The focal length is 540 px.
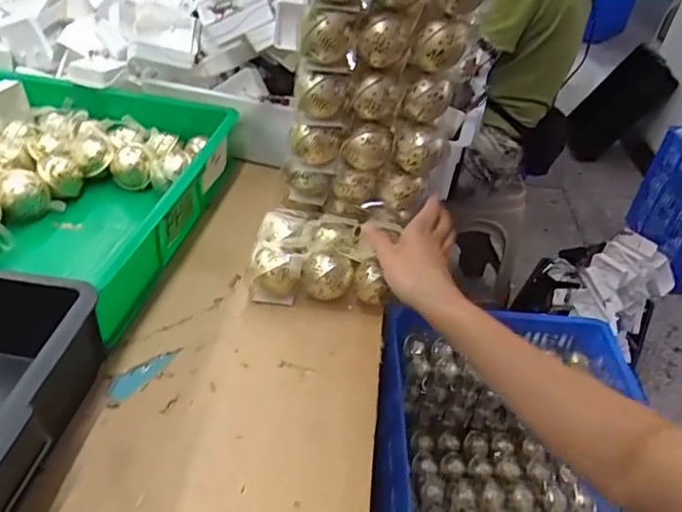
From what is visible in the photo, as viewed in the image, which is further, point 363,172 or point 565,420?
point 363,172

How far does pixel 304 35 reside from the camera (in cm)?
53.5

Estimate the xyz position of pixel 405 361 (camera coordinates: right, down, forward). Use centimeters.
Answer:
(13.6, 22.2, 114.2)

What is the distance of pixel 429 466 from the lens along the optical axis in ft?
3.612

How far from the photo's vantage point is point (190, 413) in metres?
0.479

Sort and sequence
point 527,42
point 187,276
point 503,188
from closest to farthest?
point 187,276 < point 527,42 < point 503,188

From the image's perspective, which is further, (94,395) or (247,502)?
(94,395)

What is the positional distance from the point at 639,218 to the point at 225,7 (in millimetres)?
1854

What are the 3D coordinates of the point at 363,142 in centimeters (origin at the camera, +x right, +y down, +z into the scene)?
(2.4, -12.2, 57.7)

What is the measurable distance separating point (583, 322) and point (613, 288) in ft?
0.835

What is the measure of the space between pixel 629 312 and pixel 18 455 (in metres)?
1.384

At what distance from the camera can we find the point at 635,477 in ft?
1.360

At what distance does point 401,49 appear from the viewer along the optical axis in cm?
54.8

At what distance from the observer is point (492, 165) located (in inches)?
49.22

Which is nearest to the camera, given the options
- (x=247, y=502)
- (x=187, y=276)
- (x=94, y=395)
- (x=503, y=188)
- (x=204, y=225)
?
(x=247, y=502)

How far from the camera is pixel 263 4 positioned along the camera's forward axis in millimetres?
698

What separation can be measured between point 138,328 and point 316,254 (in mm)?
204

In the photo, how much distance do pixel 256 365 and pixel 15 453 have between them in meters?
0.219

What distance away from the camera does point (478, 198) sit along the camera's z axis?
131.5 cm

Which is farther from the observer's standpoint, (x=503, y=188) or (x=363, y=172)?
(x=503, y=188)

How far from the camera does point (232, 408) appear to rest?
1.600ft

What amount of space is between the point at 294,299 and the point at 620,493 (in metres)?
0.347

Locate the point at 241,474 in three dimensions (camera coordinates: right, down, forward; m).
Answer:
(-0.082, 0.180, 0.442)
